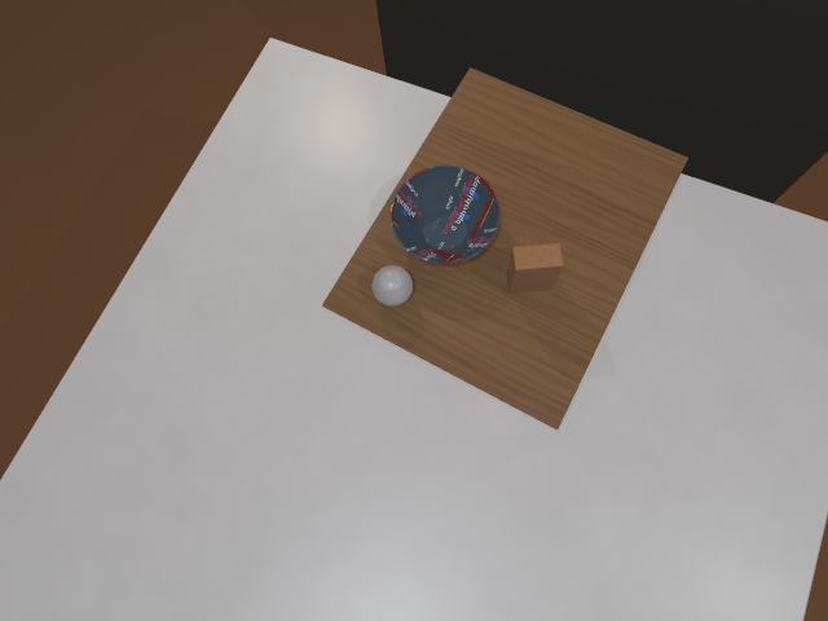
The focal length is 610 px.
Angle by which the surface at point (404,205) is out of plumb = 37°
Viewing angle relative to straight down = 18°
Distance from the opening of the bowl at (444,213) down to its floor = 3.6 centimetres
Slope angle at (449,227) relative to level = 0°
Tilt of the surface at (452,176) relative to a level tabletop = 56°
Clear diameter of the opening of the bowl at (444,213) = 10.4 centimetres
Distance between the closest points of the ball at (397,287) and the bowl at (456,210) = 1.7 centimetres
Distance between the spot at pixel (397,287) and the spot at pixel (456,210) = 11.8 centimetres
